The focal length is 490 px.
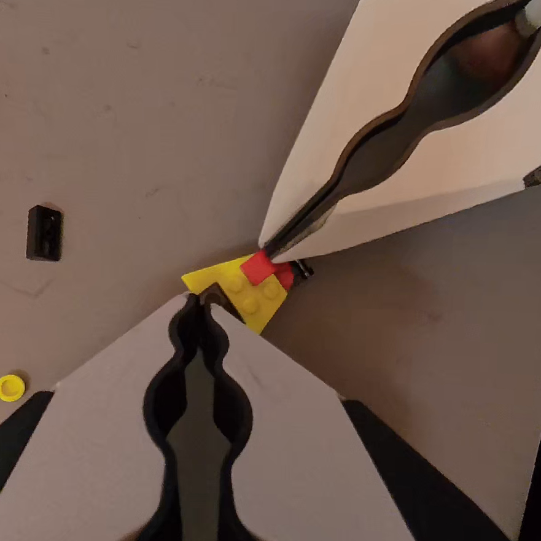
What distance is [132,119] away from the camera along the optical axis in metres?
0.172

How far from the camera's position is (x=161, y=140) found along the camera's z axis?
6.88 inches

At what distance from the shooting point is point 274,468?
77mm

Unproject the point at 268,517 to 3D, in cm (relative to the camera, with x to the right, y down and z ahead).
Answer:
(0.0, 3.6, 6.8)

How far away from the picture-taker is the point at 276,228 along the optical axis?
0.147 m

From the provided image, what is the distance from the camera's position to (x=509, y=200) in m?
0.230

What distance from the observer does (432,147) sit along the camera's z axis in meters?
0.134

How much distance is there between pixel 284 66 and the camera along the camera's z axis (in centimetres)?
20.2

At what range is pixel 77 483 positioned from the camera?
70 millimetres

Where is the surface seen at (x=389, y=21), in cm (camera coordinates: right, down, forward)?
(2.6, -5.6, 13.2)

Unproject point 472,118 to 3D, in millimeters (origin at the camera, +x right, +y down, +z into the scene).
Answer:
(46, -34, 132)

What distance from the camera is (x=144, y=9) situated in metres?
0.184
